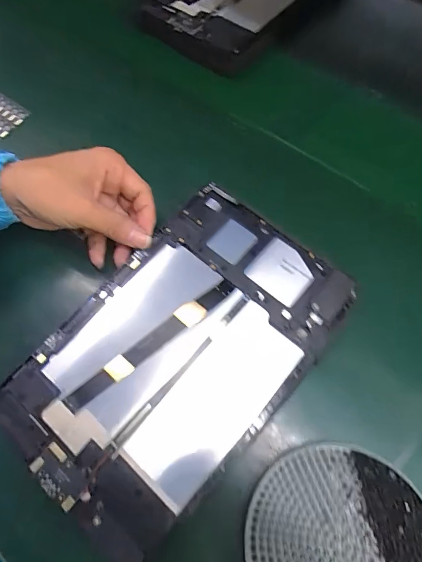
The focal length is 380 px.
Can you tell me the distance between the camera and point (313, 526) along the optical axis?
247 millimetres

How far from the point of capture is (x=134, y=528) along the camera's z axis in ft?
0.756

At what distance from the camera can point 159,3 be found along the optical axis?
1.390ft

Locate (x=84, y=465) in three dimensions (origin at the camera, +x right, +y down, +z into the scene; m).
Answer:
(-0.081, 0.117, 0.244)

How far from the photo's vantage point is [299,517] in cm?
24.9

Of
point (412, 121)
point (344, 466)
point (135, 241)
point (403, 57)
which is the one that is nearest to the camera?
point (344, 466)

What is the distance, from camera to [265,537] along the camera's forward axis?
0.245m

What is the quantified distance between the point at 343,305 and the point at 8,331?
0.977 feet

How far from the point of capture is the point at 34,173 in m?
0.271

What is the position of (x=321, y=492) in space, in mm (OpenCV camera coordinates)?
(71, 136, 253)

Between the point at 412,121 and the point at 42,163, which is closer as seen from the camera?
the point at 42,163

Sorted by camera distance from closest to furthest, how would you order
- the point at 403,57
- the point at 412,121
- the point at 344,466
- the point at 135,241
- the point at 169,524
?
the point at 169,524 < the point at 344,466 < the point at 135,241 < the point at 412,121 < the point at 403,57

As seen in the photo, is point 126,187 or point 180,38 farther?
point 180,38

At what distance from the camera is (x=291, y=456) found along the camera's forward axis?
25.9cm

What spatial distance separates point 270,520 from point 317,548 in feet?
0.102

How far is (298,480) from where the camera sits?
25.5 centimetres

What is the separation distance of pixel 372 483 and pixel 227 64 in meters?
0.390

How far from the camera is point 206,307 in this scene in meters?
0.280

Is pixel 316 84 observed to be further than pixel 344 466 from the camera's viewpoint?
Yes

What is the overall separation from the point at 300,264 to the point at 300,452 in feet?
0.429

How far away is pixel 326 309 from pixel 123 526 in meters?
0.190

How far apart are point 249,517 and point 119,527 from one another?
81 millimetres

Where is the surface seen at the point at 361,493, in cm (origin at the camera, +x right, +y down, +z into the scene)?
(9.6, 13.5, 25.1)
